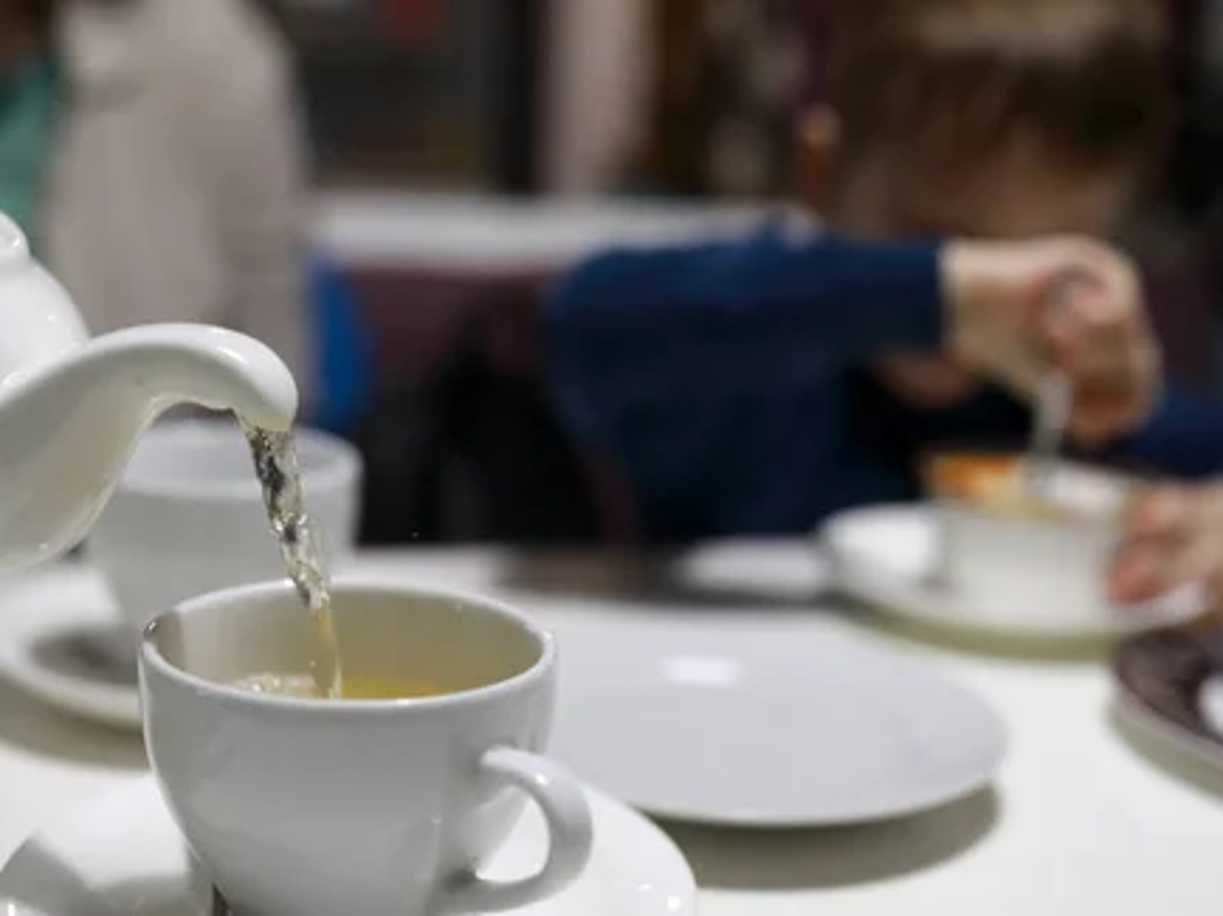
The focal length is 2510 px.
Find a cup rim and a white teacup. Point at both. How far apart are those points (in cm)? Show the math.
Cup rim: at (350, 706), depth ≈ 51.2 cm
White teacup: at (359, 770), depth ≈ 51.8 cm
Offset across the image ≈ 1.4 cm
Depth offset = 51.8 − 51.2 = 0.6 cm
Distance = √(offset across the image² + depth offset²) = √(1.4² + 0.6²) = 1.5 cm
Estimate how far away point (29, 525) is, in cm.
54.1
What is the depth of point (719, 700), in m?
0.76
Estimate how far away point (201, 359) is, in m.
0.52
